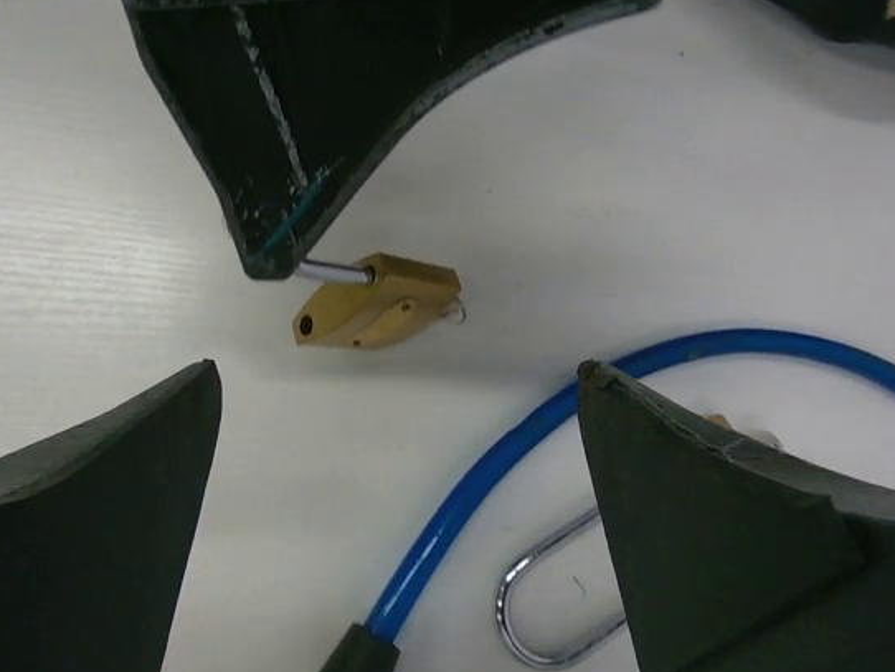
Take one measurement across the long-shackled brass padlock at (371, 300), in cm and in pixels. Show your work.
True span ≈ 5.4 cm
Endpoints: (304, 306), (458, 294)
Apparent span = √((458 − 304)² + (306 − 294)²) = 154 px
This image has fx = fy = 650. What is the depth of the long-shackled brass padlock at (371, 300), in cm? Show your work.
Distance from the camera = focal length × true span / apparent span = 650 × 5.4 / 154 = 22.8 cm
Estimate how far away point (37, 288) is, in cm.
23.0
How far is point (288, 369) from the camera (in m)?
0.24
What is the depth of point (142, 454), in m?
0.10
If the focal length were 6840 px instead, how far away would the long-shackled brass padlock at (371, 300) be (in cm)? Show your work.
Distance from the camera = focal length × true span / apparent span = 6840 × 5.4 / 154 = 239.8 cm
